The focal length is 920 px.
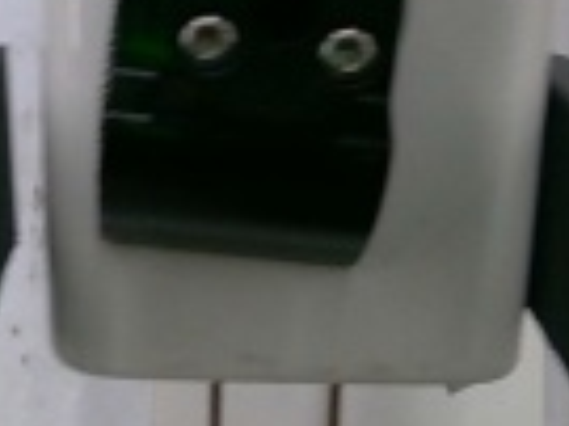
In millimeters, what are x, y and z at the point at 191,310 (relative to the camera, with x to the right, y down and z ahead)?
(-10, 10, 94)

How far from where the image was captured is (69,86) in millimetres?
88

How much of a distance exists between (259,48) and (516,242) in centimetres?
3.5

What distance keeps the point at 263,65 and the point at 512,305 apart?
1.48 inches

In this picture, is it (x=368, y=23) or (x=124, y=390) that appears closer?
(x=368, y=23)

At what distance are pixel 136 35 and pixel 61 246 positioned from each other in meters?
0.03

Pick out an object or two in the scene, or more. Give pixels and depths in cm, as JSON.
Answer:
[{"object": "white plastic charger block", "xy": [478, 153], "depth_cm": 9.1}]

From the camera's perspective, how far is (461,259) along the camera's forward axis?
9.4 cm

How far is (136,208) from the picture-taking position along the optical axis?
83 mm

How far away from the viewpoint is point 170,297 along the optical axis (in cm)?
9.4

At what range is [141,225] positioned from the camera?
86mm

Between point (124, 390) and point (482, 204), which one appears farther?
point (124, 390)

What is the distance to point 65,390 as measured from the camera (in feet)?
0.82

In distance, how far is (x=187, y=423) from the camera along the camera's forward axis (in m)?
0.21

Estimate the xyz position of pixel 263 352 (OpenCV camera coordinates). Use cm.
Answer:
(-0.3, 1.4, 9.7)

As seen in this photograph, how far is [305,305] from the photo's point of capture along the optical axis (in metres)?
0.10
